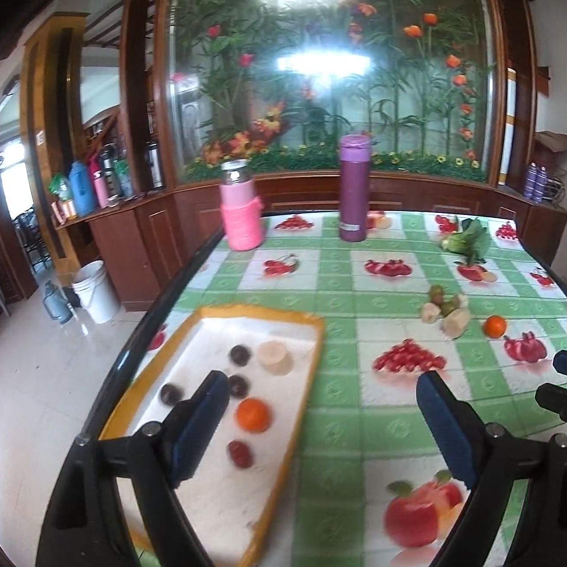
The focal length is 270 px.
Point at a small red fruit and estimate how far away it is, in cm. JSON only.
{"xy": [240, 452], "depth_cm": 20.9}
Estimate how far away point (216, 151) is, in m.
1.161
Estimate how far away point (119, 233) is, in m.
1.170
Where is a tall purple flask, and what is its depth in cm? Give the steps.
Position in the image: (354, 188)
Endpoints: (339, 186), (369, 187)
Size in the image = sqrt((369 - 339)**2 + (187 - 186)**2) = 30 px
Real size ~ 5.8 cm
Distance = focal length * real size / size in the image = 270 * 5.8 / 30 = 52.2 cm
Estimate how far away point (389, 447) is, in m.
0.227
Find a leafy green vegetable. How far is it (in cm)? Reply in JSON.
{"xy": [468, 241], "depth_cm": 48.5}
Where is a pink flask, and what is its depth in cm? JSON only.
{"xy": [240, 210], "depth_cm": 48.2}
